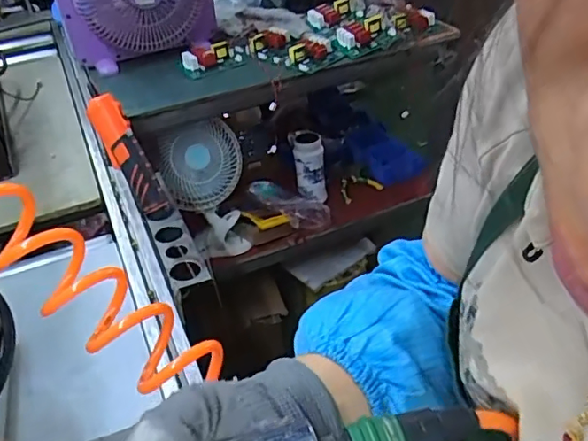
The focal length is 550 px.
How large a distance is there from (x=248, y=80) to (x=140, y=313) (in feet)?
2.444

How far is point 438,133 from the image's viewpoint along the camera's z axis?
1.399 metres

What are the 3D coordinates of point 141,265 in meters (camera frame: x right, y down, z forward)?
(-0.195, 0.057, 0.700)

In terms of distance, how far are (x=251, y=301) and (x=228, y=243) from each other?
17.1 centimetres

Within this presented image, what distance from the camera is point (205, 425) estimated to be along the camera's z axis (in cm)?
23.6

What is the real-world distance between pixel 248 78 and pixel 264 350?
0.628 m

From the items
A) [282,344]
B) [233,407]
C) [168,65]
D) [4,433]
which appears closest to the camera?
[233,407]

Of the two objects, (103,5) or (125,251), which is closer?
(125,251)

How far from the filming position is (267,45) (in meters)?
1.137

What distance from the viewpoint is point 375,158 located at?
1409 millimetres

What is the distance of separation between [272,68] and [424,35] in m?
0.348

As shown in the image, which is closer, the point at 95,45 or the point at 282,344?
the point at 95,45

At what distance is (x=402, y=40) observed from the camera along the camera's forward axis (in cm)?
112.6

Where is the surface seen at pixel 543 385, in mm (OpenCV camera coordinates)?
(118, 78, 259)

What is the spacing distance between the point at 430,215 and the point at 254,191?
96.9cm

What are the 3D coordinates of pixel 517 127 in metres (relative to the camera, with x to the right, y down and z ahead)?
(0.107, -0.044, 0.262)

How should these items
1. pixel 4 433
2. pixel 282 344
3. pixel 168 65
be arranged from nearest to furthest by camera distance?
pixel 4 433, pixel 168 65, pixel 282 344

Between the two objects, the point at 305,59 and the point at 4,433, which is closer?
the point at 4,433

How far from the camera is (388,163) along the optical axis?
1397 millimetres

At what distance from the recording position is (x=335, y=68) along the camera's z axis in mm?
1087

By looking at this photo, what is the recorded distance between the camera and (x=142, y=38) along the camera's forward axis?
3.605ft

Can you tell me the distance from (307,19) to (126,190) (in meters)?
0.587

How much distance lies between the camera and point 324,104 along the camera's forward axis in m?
1.877
